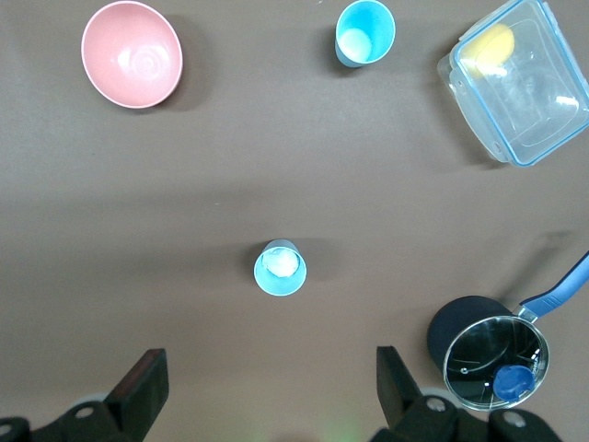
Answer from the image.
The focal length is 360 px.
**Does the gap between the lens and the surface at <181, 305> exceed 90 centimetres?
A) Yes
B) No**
B

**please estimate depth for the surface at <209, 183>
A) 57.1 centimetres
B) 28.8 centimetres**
A

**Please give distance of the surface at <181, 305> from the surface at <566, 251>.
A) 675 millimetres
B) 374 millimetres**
A

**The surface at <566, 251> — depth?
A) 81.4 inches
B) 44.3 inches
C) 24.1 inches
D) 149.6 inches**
C

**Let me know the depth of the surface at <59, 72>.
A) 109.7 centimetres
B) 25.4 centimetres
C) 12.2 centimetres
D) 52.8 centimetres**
D

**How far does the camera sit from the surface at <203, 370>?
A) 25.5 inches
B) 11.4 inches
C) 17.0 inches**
A

